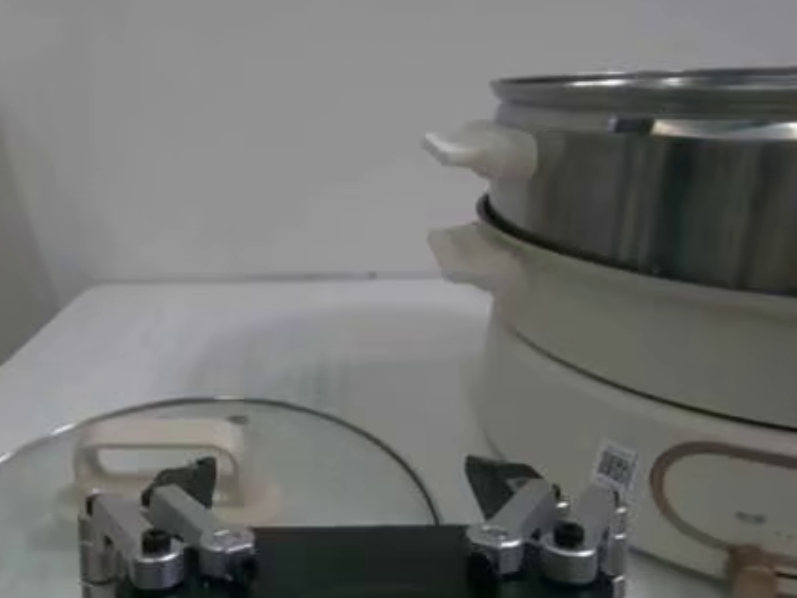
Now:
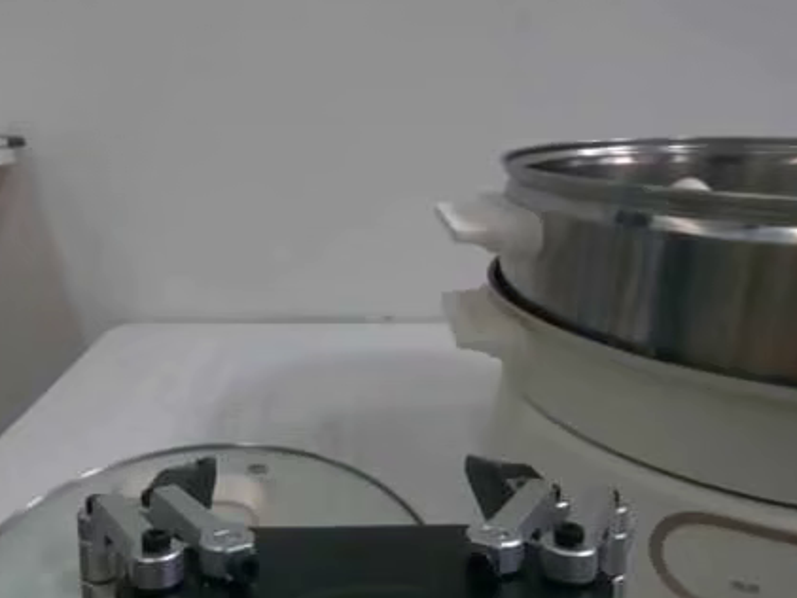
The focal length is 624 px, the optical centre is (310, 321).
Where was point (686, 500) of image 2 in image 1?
[688, 430]
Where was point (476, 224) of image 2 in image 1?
[466, 146]
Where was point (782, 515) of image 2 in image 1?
[788, 440]
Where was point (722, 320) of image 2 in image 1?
[729, 230]
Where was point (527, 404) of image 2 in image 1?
[518, 340]
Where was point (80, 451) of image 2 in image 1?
[52, 409]
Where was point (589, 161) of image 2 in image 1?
[580, 93]
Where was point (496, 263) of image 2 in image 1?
[486, 199]
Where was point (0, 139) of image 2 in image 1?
out of view
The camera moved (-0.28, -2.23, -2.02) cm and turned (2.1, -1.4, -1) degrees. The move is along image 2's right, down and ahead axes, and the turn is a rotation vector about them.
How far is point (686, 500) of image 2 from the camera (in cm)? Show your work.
Match in image 1: (688, 430)
Lens distortion: small
With the camera's turn undone = (688, 430) rotated by (-2.1, 1.4, 1) degrees = (710, 462)
Parallax in y = 462 - 500 = -38 px
Pixels from centre = 462 - 321 = 141 px
Depth = (focal length * move down - pixels from centre * move ahead) / parallax = (624 * (-2.23) - 141 * (-2.02)) / (-38) = (-1391.52 - (-284.82)) / (-38) = -1106.7 / (-38) = 29.1 cm
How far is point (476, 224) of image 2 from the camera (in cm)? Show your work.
Match in image 1: (466, 146)
Lens distortion: small
With the camera's turn undone = (466, 146) rotated by (-2.1, 1.4, 1) degrees = (484, 172)
Parallax in y = 172 - 224 = -52 px
Pixels from centre = 172 - 321 = -149 px
Depth = (focal length * move down - pixels from centre * move ahead) / parallax = (624 * (-2.23) - (-149) * (-2.02)) / (-52) = (-1391.52 - 300.98) / (-52) = -1692.5 / (-52) = 32.5 cm
